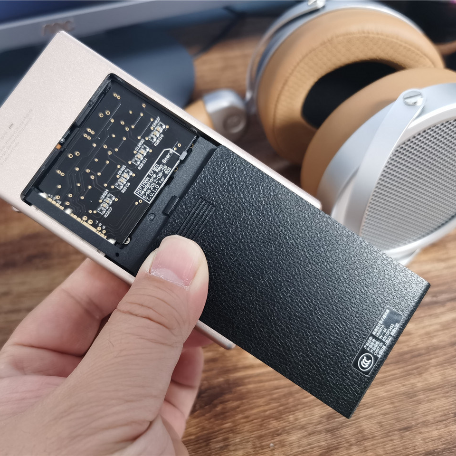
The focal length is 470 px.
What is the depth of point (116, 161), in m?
0.180
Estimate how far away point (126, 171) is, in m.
0.180
